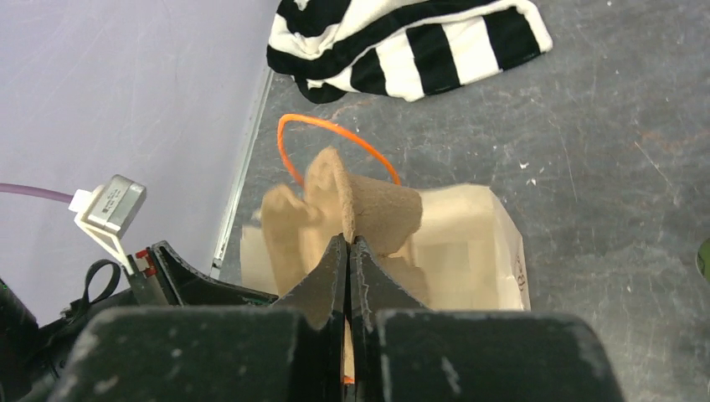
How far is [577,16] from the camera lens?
1.576 feet

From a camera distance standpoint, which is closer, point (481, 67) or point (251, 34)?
point (481, 67)

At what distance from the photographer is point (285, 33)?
634mm

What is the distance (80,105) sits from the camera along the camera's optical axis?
53.9 cm

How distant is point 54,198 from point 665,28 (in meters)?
0.85

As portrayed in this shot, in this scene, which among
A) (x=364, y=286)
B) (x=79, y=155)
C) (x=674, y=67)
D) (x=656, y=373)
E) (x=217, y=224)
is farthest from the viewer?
(x=217, y=224)

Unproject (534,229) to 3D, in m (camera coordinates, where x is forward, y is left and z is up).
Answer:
(0.459, -0.231, -0.034)

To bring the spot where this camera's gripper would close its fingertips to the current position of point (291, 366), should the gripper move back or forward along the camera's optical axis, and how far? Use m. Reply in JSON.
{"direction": "back", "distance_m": 0.116}

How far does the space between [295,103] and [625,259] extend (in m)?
0.57

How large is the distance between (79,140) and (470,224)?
22.74 inches

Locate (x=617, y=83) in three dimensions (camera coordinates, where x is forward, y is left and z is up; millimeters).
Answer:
(444, -327, 147)

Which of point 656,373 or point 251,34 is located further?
point 251,34

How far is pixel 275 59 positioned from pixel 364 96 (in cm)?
18.3

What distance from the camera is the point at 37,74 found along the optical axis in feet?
1.61

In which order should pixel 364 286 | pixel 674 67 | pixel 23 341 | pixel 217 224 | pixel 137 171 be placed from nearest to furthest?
pixel 364 286 → pixel 23 341 → pixel 674 67 → pixel 137 171 → pixel 217 224

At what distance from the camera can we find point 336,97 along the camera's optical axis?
645mm

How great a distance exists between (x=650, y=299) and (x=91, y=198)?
543 millimetres

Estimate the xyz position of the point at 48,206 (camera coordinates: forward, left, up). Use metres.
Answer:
(0.529, 0.449, -0.006)

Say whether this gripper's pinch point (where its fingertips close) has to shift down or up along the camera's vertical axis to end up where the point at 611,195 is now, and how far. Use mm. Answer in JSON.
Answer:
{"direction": "up", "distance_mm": 25}

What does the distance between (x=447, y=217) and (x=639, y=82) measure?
0.31m

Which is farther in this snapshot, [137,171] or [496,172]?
[137,171]

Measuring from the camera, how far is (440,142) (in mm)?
541

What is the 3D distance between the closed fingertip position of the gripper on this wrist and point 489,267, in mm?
236

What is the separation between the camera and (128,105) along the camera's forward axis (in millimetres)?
595

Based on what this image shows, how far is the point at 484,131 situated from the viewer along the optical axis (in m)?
0.51

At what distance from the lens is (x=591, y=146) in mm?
445

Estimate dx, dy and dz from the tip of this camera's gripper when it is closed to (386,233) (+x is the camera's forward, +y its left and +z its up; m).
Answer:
(0.026, -0.018, 0.002)
